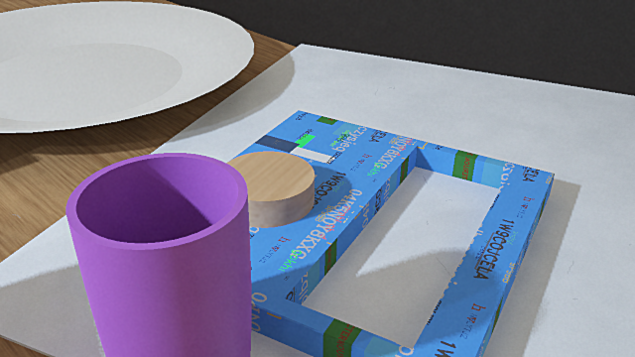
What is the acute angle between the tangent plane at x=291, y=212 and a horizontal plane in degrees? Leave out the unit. 90
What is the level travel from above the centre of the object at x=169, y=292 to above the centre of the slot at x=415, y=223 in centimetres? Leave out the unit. 12.5
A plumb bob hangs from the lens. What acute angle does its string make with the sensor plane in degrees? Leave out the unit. 31
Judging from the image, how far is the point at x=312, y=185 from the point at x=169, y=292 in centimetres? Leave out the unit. 13.1
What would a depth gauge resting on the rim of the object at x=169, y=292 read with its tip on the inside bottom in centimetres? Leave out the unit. 7.9
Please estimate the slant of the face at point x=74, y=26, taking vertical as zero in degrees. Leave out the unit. 67
